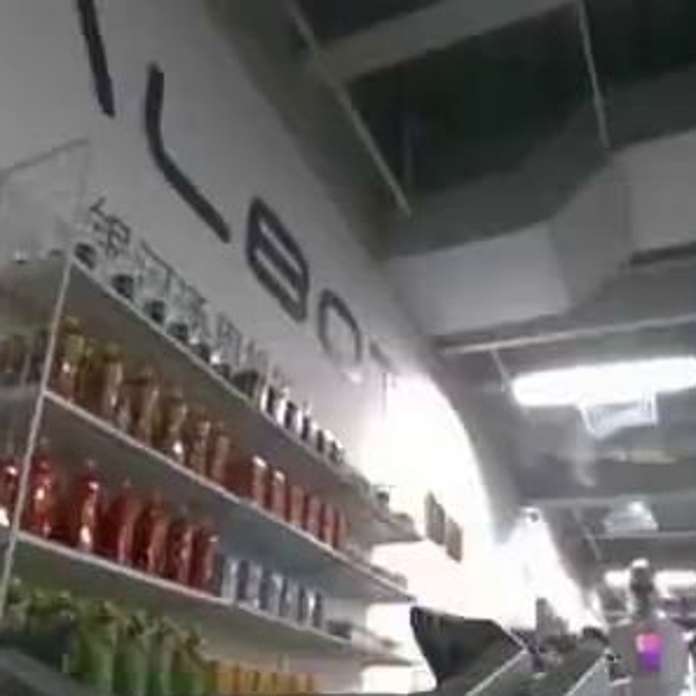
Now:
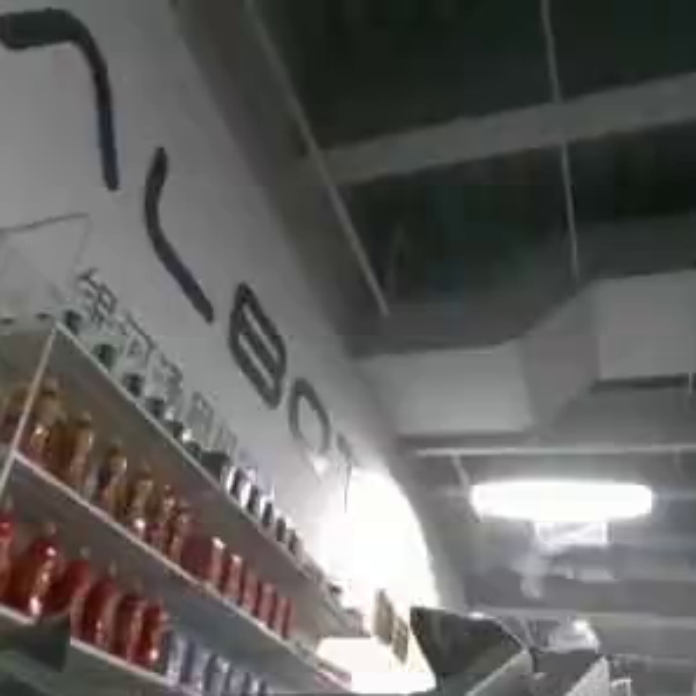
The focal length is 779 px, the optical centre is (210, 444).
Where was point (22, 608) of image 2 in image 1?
[72, 543]
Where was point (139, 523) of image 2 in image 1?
[177, 449]
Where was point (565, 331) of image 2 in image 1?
[597, 205]
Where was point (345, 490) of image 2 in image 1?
[383, 397]
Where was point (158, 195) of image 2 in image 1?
[158, 117]
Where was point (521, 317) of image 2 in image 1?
[549, 196]
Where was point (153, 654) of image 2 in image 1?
[207, 576]
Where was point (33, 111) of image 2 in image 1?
[19, 42]
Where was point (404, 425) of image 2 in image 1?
[436, 324]
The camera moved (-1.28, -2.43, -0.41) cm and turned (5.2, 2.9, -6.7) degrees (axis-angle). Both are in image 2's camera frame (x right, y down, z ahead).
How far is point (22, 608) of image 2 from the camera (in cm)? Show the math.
Match in image 1: (72, 543)
Lens distortion: small
Corrected for the turn = (72, 543) rotated by (-5.2, -2.9, 6.7) degrees = (13, 598)
Disparity in y = 598 - 608 = -10 px
Pixels from centre = 598 - 444 = 154 px
Depth = (focal length * move down - pixels from centre * move ahead) / disparity = (779 * (-2.43) - 154 * (-0.41)) / (-10) = (-1892.97 - (-63.14)) / (-10) = -1829.83 / (-10) = 183.0 cm
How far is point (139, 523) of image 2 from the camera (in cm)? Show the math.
Match in image 1: (177, 449)
Lens distortion: small
Corrected for the turn = (177, 449) rotated by (-5.2, -2.9, 6.7) degrees = (133, 514)
Disparity in y = 514 - 523 = -9 px, too small to triangulate
Estimated depth ~ 212.8 cm
